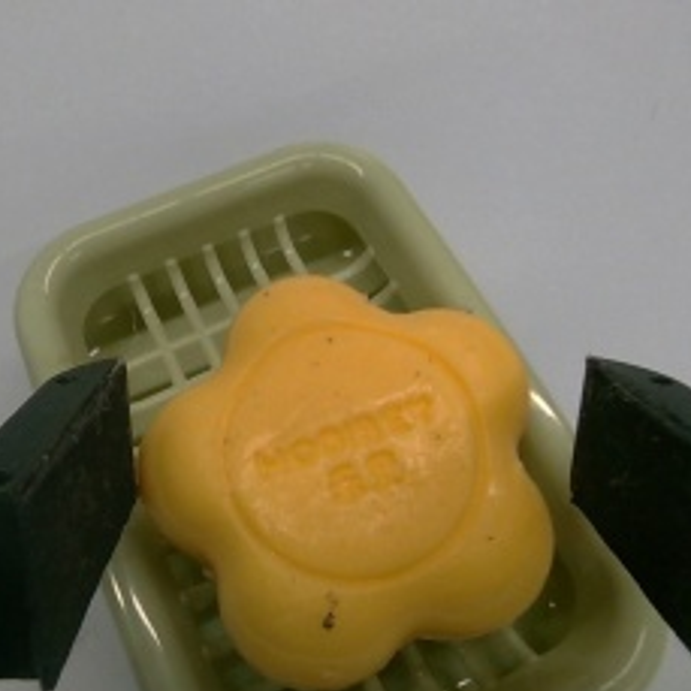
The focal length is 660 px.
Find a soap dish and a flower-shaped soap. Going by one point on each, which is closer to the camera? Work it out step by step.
Soap dish: pixel (140, 285), depth ≈ 14.3 cm
Flower-shaped soap: pixel (339, 487), depth ≈ 7.8 cm
Depths: 7.8 < 14.3
Closer to the camera: flower-shaped soap
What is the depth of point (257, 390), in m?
0.084
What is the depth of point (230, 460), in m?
0.080
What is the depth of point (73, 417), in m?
0.078
